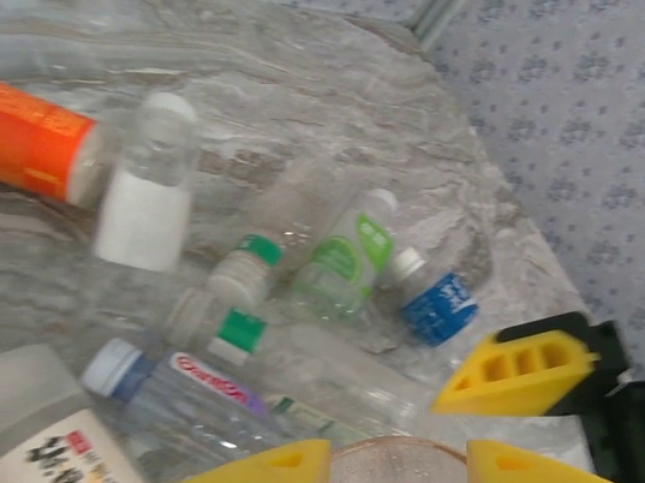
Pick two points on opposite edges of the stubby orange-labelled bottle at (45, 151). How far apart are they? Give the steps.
True size ≈ 5.6 cm
Endpoints: (33, 191), (59, 106)
Apparent size = √((59 − 33)² + (191 − 106)²) = 89 px
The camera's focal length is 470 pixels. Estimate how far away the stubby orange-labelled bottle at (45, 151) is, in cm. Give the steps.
Depth = focal length × true size / apparent size = 470 × 5.6 / 89 = 29.6 cm
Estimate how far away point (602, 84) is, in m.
0.65
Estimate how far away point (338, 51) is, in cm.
60.4
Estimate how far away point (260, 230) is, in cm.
41.3
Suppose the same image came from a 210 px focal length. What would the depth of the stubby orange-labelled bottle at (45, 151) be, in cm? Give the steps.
Depth = focal length × true size / apparent size = 210 × 5.6 / 89 = 13.2 cm
